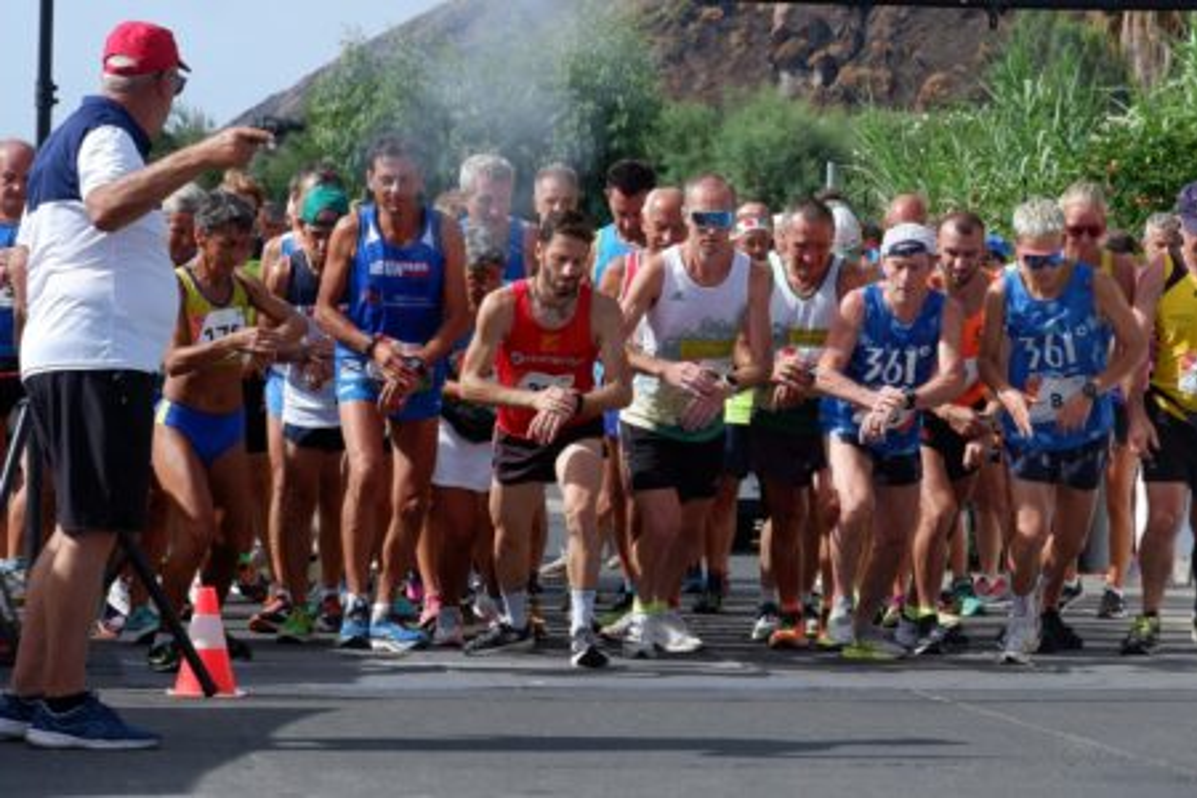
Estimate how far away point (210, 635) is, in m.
11.633
